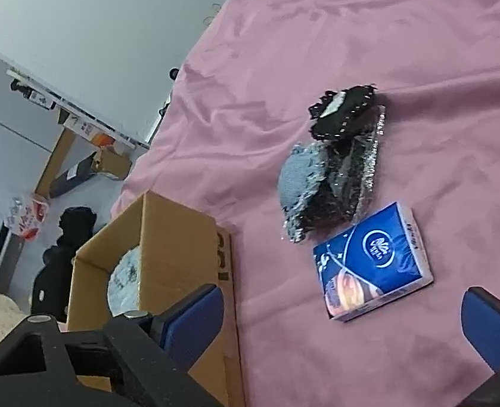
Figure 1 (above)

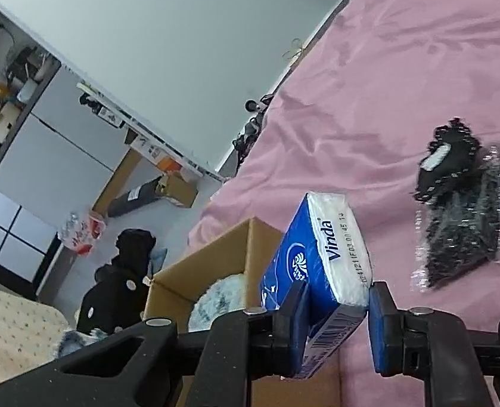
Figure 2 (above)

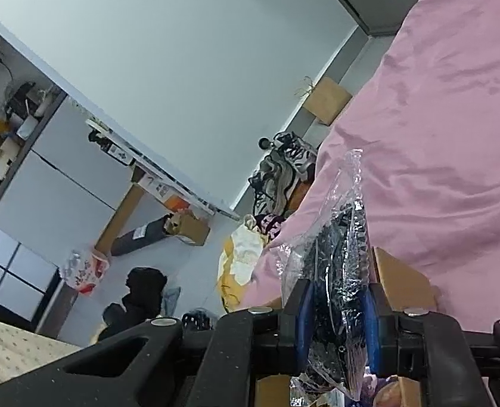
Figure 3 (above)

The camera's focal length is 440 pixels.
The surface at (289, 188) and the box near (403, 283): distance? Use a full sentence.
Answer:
Measured in 3D, the distance from the surface at (289, 188) to the box near (403, 283) is 1.149 metres.
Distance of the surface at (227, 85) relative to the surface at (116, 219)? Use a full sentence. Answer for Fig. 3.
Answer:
The surface at (227, 85) lies at a distance from the surface at (116, 219) of about 1.373 metres.
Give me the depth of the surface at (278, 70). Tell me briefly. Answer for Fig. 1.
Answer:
The surface at (278, 70) is at a depth of 0.450 metres.
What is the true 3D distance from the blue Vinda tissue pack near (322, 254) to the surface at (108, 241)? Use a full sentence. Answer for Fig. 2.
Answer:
The blue Vinda tissue pack near (322, 254) and the surface at (108, 241) sit about 2.285 metres from each other.
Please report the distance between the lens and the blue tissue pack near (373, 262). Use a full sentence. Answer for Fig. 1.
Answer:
The blue tissue pack near (373, 262) is at a depth of 0.252 metres.
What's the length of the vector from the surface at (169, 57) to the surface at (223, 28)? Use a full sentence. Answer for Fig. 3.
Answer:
Between the surface at (169, 57) and the surface at (223, 28), the distance is 0.216 metres.
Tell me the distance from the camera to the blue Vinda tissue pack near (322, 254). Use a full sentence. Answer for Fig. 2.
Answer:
Relative to the camera, the blue Vinda tissue pack near (322, 254) sits at a depth of 0.133 metres.
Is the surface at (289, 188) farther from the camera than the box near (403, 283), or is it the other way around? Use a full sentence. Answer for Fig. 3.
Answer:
Looking at the surface at (289, 188) and the box near (403, 283), the one further back is the surface at (289, 188).
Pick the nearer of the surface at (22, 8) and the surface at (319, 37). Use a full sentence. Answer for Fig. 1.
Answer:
The surface at (22, 8) and the surface at (319, 37) differ in depth, and the closer of them is the surface at (319, 37).
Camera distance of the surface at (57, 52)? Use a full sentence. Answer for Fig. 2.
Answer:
The surface at (57, 52) has a depth from the camera of 1.229 metres.
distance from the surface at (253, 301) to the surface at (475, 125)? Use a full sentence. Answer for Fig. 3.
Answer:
The estimated distance from the surface at (475, 125) to the surface at (253, 301) is 0.339 metres.
